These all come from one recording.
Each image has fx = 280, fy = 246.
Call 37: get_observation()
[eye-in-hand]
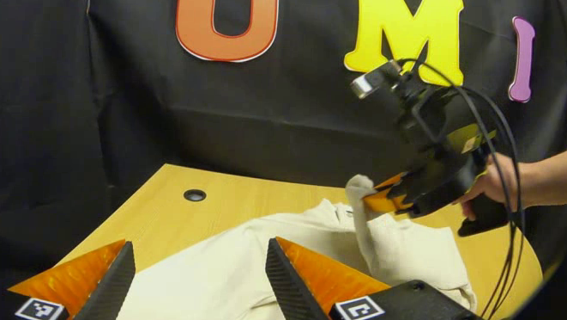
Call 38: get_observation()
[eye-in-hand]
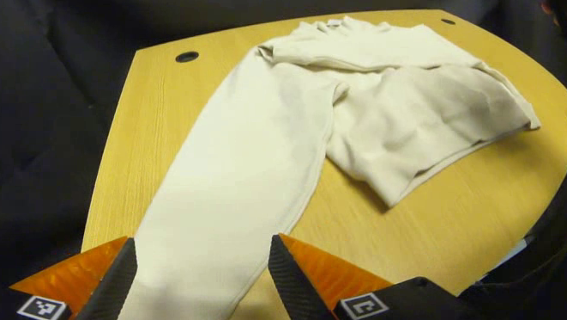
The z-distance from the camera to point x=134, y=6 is 19.0 in.
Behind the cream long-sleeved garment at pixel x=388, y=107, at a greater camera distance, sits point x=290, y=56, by 3.5 in.
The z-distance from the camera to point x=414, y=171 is 9.8 in.
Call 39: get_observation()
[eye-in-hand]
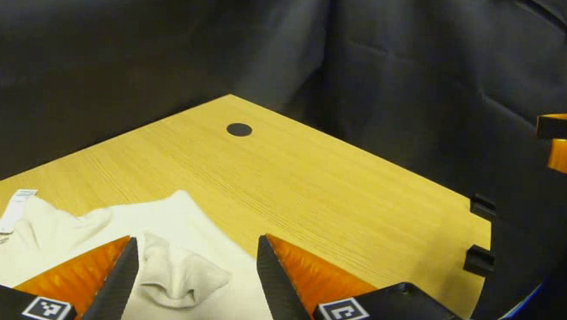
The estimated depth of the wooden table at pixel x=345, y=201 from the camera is 15.7 in.
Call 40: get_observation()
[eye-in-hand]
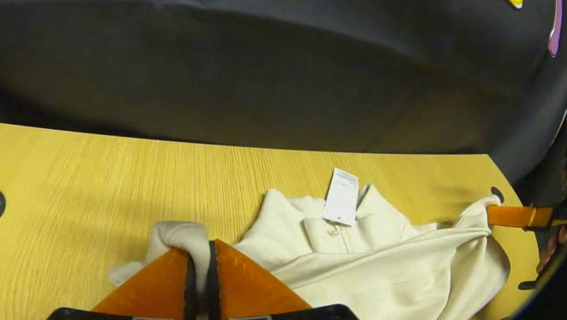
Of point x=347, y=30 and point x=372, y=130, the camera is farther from point x=372, y=130.
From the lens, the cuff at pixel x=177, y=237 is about 5.2 in away.
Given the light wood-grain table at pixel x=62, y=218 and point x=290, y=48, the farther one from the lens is point x=290, y=48.
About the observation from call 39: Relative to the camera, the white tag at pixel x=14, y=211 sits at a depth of 8.2 in.
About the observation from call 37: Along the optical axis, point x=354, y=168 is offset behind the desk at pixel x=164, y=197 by 6.1 in.
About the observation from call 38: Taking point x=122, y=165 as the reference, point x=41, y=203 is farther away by 9.7 in.
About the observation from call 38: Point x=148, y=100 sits 15.2 in from the camera.
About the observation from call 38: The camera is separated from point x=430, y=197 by 9.7 in.
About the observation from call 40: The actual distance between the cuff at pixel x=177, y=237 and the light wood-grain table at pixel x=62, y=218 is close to 4.3 in.
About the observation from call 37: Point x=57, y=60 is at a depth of 19.0 in.
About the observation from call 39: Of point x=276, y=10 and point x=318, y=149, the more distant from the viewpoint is point x=276, y=10.
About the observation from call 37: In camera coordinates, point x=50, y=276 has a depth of 2.9 in.
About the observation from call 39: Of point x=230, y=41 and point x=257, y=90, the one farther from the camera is point x=257, y=90.
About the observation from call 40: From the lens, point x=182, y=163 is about 9.5 in away.
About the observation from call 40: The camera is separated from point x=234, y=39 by 9.4 in.
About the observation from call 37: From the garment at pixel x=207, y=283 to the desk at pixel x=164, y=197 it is 10.7 in.
